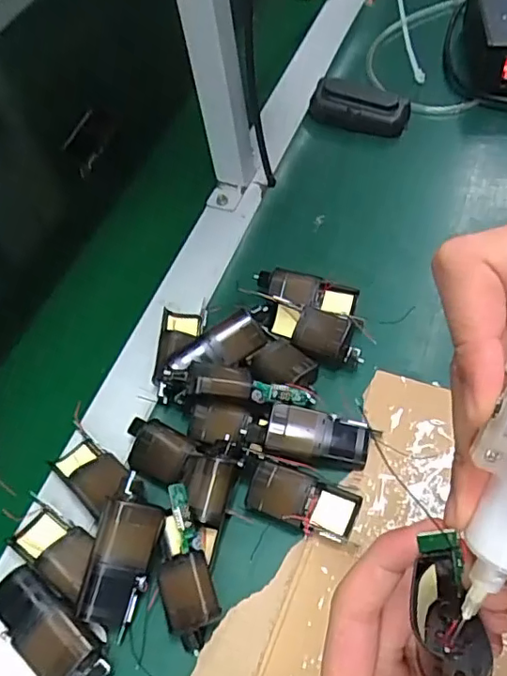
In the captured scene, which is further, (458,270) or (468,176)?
(468,176)

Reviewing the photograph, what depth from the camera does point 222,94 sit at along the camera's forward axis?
546 millimetres

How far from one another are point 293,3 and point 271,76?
0.454 feet

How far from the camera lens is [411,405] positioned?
1.431ft

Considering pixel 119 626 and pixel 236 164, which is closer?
pixel 119 626

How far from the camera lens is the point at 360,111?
2.114ft

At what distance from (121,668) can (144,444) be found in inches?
5.80

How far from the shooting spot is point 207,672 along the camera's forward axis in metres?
0.340

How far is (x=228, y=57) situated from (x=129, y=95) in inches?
4.36

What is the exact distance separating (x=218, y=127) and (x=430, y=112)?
0.257m

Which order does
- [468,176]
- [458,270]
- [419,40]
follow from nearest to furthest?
[458,270]
[468,176]
[419,40]

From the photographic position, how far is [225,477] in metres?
0.382

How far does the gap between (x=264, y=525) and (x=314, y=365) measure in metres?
0.131

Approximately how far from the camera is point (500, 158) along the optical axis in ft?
1.975

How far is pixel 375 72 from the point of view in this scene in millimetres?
699

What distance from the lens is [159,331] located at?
0.503 meters

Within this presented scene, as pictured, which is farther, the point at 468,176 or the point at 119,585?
the point at 468,176

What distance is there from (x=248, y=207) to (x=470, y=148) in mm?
251

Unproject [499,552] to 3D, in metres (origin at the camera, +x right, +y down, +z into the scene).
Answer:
(0.070, 0.061, 0.150)

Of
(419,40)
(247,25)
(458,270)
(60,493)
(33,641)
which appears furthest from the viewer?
(419,40)

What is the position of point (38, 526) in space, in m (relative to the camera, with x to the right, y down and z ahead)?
(-0.146, 0.132, 0.408)

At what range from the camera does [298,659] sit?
34.1cm

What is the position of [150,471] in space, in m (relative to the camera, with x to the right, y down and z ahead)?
(-0.073, 0.099, 0.425)
